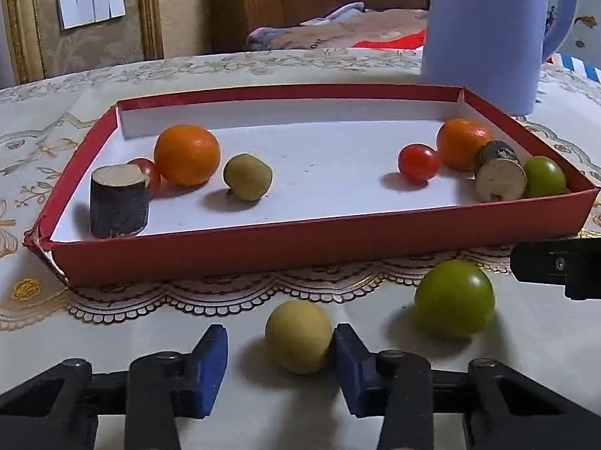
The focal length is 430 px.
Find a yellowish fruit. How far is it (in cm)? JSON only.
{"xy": [298, 330], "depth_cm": 14.6}
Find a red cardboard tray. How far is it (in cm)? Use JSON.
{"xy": [339, 202], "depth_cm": 25.9}
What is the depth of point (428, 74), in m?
0.460
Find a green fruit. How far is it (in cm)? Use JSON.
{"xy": [453, 300], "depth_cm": 16.3}
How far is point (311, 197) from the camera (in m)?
0.265
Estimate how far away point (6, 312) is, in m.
0.183
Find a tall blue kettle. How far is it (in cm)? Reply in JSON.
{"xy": [487, 37], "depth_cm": 38.6}
